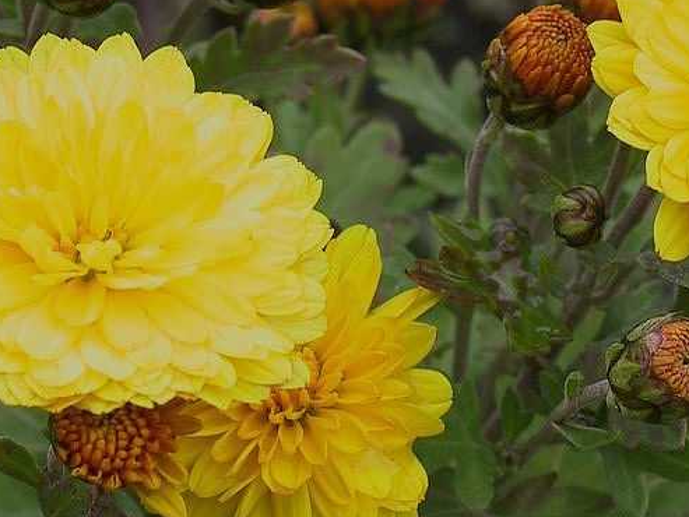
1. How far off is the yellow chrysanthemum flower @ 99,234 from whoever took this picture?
roughly 32.2 cm
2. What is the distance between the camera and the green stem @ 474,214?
roughly 37.3 cm
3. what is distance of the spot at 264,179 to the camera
roughly 32.3 cm
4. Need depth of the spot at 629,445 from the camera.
roughly 34.8 cm
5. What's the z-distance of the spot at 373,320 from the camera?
roughly 34.5 cm
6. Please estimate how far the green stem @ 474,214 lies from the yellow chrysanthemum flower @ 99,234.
roughly 6.9 cm
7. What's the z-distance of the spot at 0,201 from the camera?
roughly 31.8 cm
